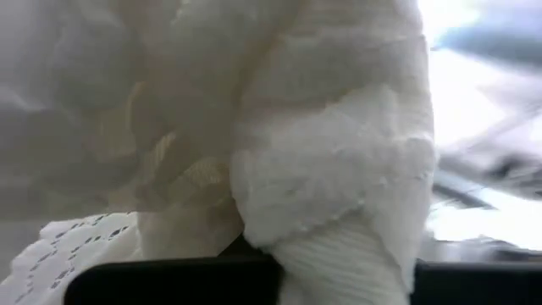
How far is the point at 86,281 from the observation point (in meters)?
0.036

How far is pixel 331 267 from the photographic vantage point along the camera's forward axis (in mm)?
54

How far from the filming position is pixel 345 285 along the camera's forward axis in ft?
0.172

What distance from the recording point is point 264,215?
6.1cm

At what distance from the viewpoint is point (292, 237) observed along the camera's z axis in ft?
0.193

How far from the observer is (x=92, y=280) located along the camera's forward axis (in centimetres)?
3.5

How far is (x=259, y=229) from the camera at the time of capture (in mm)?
61

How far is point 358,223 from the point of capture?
0.059 metres

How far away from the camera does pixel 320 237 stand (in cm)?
5.7
